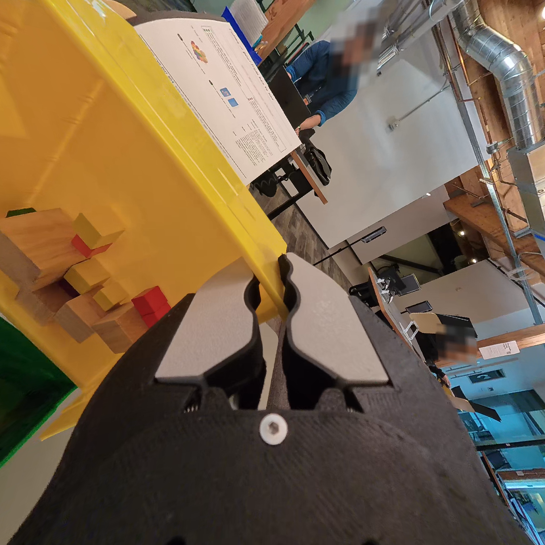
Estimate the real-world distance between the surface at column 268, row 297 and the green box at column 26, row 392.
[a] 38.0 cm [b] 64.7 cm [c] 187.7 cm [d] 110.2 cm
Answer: a
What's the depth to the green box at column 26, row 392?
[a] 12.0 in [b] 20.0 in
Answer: a
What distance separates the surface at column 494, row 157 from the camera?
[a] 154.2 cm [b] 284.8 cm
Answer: b
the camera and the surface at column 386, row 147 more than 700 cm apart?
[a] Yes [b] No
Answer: b
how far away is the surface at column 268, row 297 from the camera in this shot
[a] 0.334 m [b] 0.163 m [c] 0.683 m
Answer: b
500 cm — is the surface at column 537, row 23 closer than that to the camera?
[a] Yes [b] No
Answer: a
